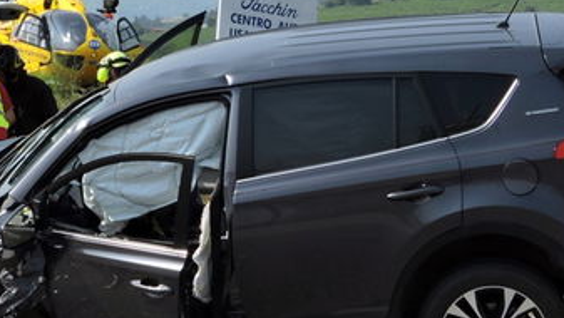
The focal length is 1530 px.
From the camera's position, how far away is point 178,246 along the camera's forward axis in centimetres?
734

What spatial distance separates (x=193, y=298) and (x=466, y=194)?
1.42 meters

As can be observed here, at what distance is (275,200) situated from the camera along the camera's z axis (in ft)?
24.6

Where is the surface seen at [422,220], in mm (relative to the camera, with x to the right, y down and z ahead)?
(682, 297, 7475)

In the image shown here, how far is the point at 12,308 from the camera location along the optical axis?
7616mm

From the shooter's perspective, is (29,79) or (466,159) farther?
(29,79)

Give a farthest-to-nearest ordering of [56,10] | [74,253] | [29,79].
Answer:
[56,10]
[29,79]
[74,253]

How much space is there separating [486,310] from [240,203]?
131 centimetres

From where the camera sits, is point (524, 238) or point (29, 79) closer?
point (524, 238)

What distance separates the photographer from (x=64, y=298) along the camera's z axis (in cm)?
751

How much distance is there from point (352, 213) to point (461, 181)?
0.55m

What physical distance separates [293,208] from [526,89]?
1.29 meters

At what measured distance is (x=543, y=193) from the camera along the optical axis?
747cm

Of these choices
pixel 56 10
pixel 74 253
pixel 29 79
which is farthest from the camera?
pixel 56 10

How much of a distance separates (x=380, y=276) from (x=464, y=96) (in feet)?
3.27

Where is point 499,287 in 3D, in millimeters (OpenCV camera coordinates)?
(1056, 623, 7494)

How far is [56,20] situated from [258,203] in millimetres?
23513

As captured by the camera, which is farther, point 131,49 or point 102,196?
point 131,49

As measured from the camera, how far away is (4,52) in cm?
1200

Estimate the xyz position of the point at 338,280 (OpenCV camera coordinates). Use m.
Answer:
(0.28, 0.60, 7.52)

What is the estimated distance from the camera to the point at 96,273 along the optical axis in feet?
24.3

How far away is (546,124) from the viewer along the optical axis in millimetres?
7543

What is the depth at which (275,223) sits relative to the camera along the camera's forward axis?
7.49m
